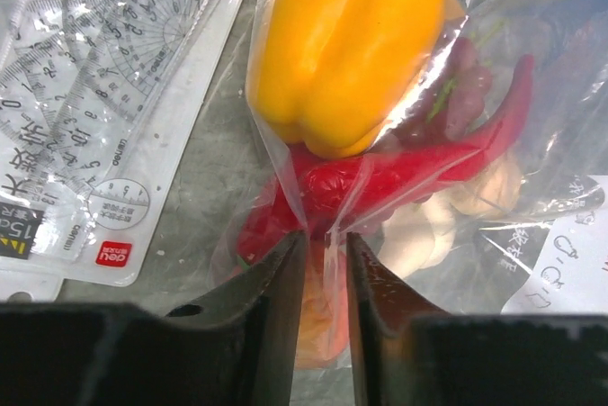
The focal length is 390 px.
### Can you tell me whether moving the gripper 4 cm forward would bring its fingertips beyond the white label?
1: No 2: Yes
2

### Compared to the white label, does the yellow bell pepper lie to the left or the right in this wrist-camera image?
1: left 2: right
1

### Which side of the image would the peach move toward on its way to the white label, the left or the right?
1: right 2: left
1

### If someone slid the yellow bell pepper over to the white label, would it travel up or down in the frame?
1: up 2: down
2

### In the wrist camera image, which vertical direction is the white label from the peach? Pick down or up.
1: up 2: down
1

